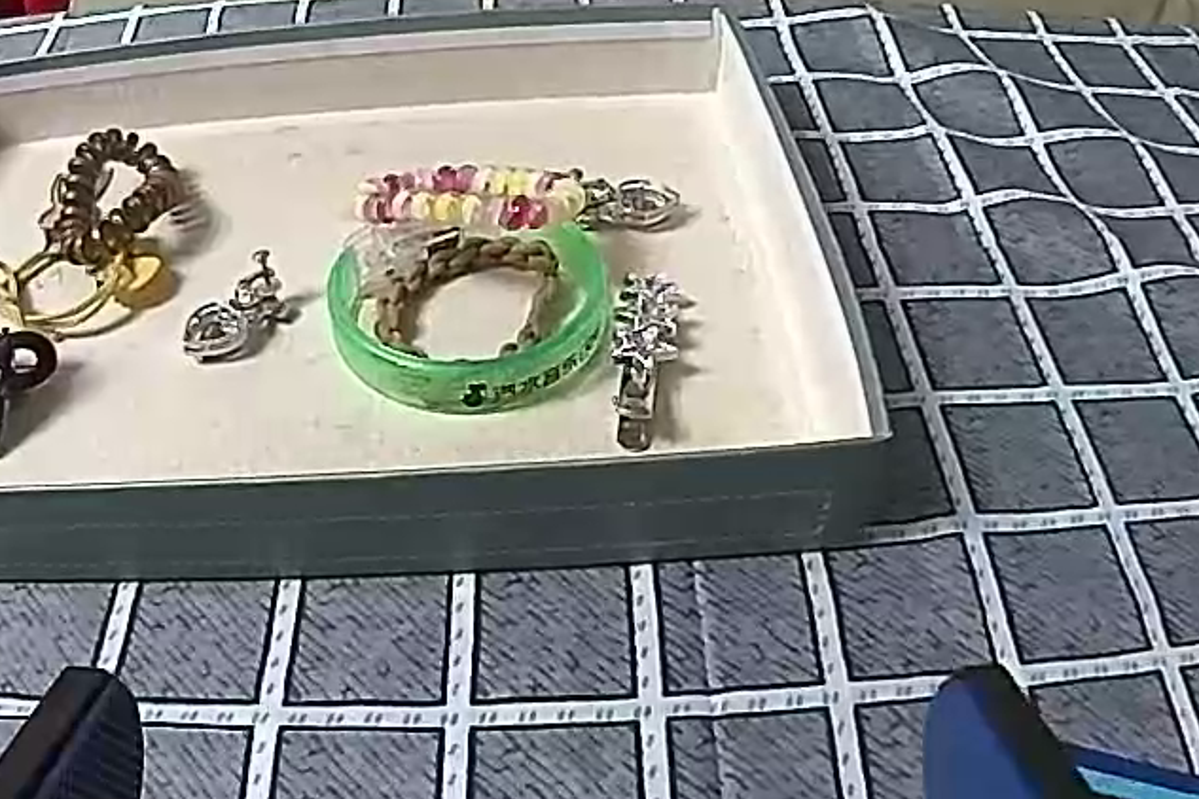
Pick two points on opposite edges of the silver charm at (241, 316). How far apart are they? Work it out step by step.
Actual span: about 3.3 cm
Edges: (193, 361), (279, 283)
Apparent span = sqrt((279 - 193)^2 + (361 - 283)^2) = 116 px
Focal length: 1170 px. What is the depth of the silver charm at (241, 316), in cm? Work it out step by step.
Distance = focal length * actual span / apparent span = 1170 * 3.3 / 116 = 33.3 cm
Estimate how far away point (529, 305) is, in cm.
31.7
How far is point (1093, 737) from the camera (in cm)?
21.6
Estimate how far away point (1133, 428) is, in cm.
27.9
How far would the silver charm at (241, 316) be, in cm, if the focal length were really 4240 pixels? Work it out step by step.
Distance = focal length * actual span / apparent span = 4240 * 3.3 / 116 = 120.6 cm
